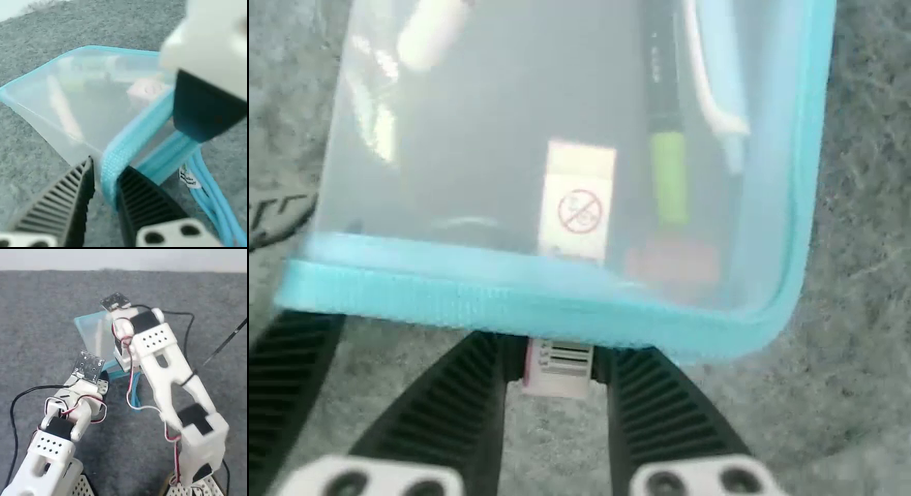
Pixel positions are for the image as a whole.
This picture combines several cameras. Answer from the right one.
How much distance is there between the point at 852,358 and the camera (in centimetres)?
22.4

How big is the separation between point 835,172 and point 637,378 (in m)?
0.147

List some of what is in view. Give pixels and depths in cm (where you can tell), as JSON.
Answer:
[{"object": "pen", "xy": [668, 155]}, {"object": "pouch", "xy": [455, 187]}, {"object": "tag", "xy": [559, 364], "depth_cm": 11.7}]

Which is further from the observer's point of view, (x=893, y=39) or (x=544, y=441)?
(x=544, y=441)

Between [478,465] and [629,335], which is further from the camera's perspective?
[629,335]

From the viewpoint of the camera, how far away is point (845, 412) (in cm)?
23.3

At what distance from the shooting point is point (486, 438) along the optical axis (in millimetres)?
88

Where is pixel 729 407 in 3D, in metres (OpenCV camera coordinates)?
(0.069, 0.079, 0.233)

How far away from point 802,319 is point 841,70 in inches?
4.29

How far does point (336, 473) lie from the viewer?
0.235 ft

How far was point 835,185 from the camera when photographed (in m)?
0.200

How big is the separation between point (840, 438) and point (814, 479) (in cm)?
2.8

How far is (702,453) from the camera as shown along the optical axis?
8.3 cm

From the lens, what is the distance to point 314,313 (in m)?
0.127

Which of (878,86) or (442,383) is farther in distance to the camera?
(878,86)

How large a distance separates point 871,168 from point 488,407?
0.611ft

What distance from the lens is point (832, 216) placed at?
20.4 centimetres

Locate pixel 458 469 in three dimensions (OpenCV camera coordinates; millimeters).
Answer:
(-22, 37, 78)
